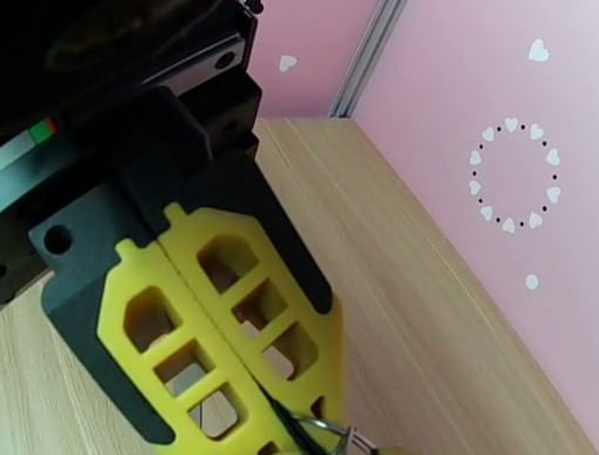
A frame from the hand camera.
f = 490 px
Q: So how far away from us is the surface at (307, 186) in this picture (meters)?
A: Approx. 0.748 m.
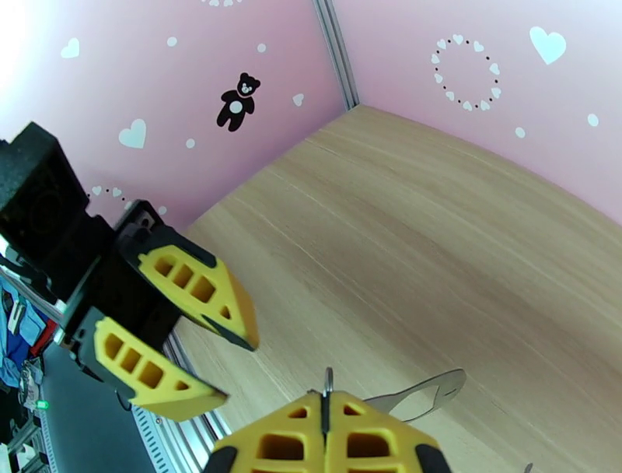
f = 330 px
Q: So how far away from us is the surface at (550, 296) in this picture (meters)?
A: Approx. 0.385 m.
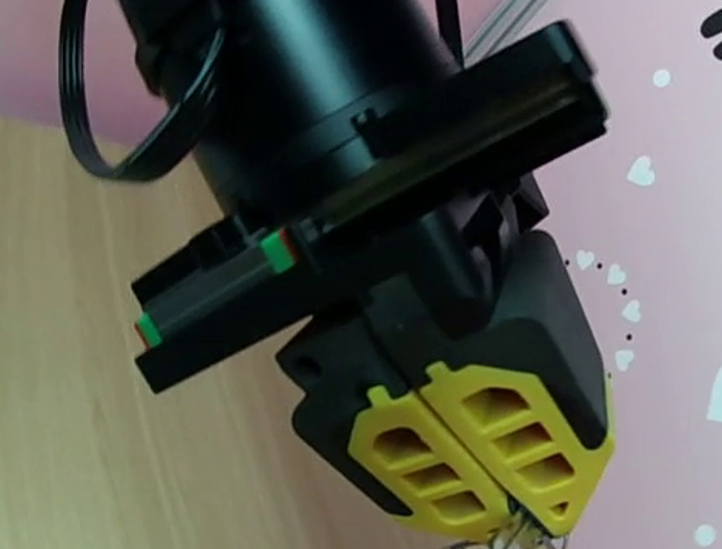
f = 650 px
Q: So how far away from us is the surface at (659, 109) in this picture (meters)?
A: Approx. 0.677 m.
